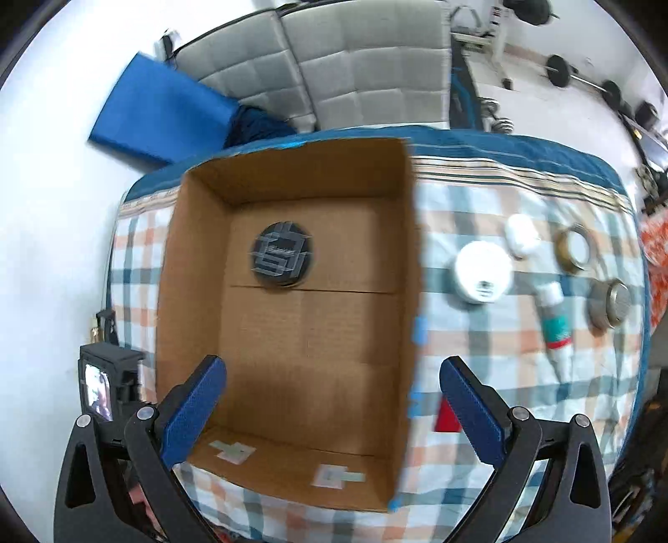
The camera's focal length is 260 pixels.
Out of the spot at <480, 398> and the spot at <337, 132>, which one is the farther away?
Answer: the spot at <337, 132>
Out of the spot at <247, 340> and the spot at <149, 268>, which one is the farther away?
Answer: the spot at <149, 268>
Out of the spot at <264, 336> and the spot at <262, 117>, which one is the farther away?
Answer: the spot at <262, 117>
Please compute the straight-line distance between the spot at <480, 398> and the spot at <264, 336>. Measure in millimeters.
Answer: roughly 287 mm
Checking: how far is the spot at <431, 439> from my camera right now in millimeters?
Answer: roughly 260 mm
